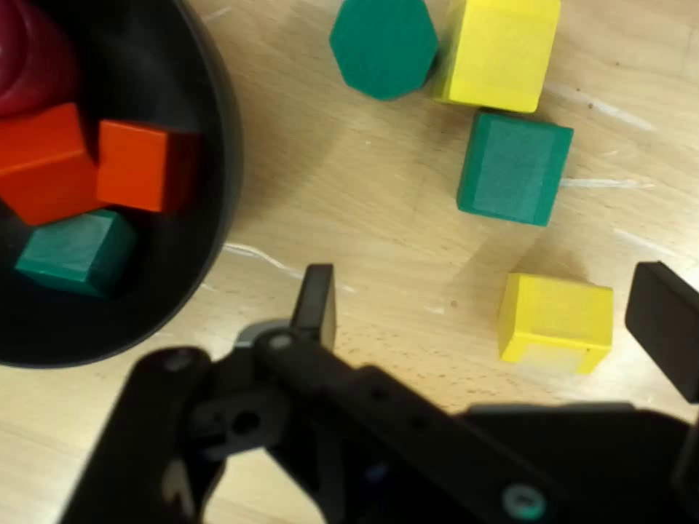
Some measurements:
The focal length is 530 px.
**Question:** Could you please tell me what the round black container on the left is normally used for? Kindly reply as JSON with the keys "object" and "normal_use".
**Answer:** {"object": "round black container", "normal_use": "holding things"}

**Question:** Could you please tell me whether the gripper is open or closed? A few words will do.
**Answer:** The gripper is open.

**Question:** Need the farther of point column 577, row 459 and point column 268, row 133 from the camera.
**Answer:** point column 268, row 133

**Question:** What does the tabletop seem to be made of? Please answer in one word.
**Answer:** Wood

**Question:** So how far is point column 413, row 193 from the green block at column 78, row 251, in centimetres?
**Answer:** approximately 14.7 cm

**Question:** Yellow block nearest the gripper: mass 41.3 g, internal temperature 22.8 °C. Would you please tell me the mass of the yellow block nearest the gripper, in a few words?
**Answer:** 41.3 g

